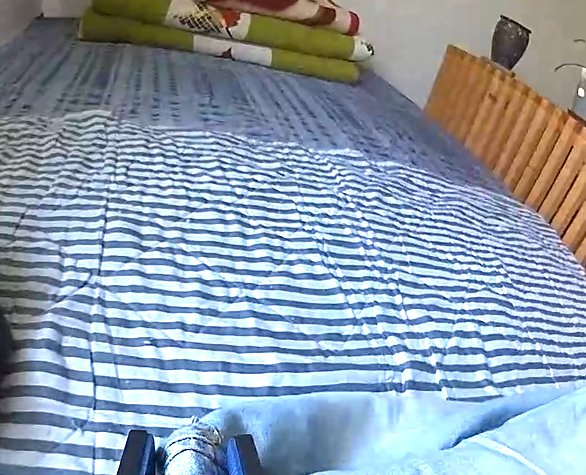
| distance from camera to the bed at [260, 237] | 564 millimetres |
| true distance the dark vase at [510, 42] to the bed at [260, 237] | 1354 millimetres |
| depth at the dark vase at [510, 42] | 1370 millimetres |
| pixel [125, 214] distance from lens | 522 millimetres |
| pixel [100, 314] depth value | 385 millimetres |
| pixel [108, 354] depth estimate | 355 millimetres |
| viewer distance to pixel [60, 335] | 351 millimetres |
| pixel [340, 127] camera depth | 1080 millimetres |
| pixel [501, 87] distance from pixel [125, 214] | 1264 millimetres |
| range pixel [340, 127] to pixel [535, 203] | 583 millimetres |
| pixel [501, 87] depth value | 1300 millimetres |
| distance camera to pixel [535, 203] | 1144 millimetres |
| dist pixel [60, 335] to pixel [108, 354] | 48 millimetres |
